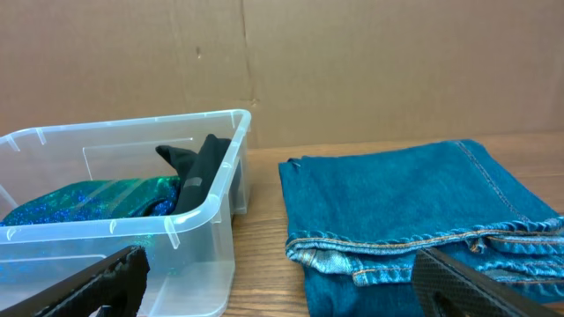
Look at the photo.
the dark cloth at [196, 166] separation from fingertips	28.8 cm
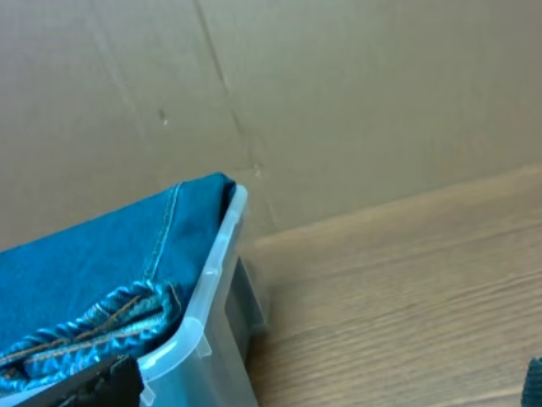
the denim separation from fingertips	30.3 cm
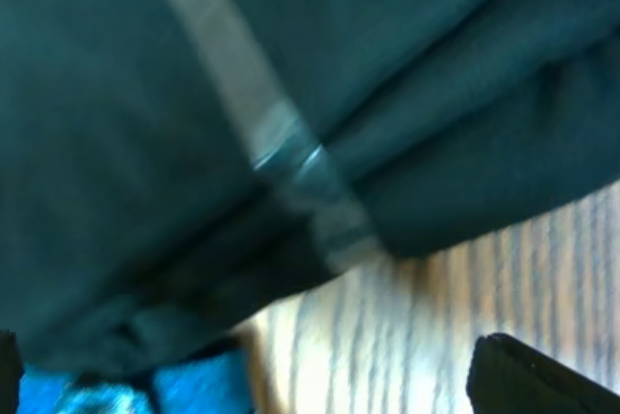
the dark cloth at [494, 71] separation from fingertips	7.3 cm
